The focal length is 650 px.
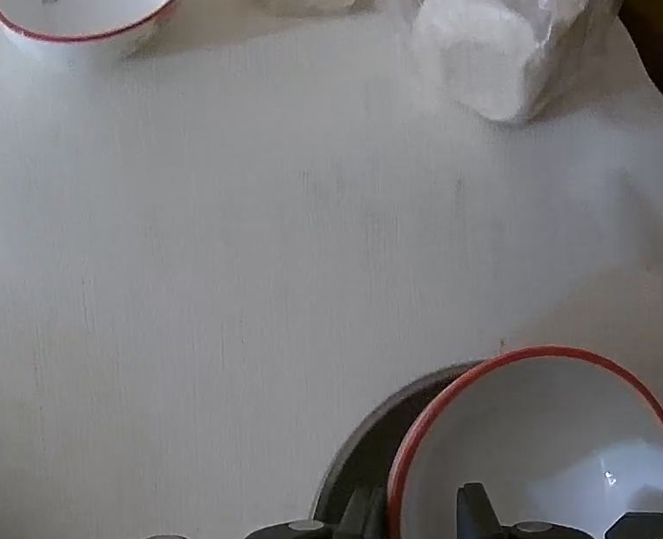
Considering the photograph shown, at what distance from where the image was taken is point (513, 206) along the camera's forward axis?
283mm

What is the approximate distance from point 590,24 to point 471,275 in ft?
0.41

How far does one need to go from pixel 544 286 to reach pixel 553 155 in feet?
0.24

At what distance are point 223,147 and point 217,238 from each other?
0.135 feet

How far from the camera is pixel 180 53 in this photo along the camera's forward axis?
275 mm

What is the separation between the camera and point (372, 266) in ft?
0.84

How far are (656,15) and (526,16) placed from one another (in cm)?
19.3

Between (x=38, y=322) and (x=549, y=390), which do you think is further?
(x=38, y=322)

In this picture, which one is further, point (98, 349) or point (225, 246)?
point (225, 246)

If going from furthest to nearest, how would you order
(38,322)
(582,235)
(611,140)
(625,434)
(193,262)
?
(611,140), (582,235), (193,262), (38,322), (625,434)

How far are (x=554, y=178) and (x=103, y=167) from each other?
203 millimetres

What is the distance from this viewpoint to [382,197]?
0.27 metres

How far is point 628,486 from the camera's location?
162mm

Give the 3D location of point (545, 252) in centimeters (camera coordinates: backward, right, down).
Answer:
(-27.7, 9.5, -0.8)

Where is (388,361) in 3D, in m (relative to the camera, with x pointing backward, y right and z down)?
(-0.241, 0.021, 0.035)

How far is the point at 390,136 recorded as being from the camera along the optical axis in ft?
0.93

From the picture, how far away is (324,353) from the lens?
237 millimetres

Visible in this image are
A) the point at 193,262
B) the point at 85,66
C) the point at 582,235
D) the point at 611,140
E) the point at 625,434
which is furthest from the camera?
the point at 611,140

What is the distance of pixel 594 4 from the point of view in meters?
0.25

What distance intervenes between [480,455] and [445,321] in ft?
0.30

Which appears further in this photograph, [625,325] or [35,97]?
[625,325]

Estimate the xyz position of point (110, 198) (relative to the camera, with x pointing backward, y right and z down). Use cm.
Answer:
(-24.1, -8.6, -2.9)

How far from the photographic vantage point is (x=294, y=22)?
11.69 inches
